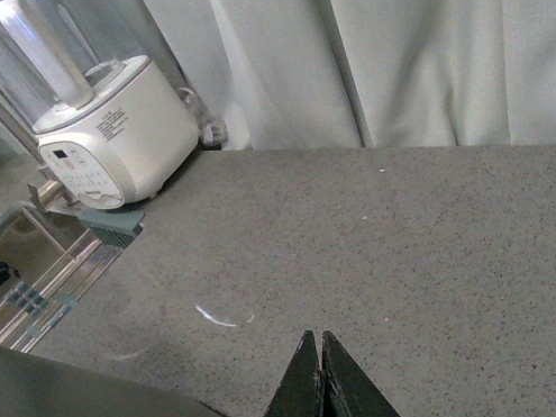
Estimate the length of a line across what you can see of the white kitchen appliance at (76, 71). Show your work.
Actual size ~ 21.9 cm
Opposite edges: (19, 113), (132, 31)
Size in pixels = sqrt((132 - 19)**2 + (113 - 31)**2) = 140 px
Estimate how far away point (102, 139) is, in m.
0.637
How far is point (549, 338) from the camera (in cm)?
29.8
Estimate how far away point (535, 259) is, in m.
0.346
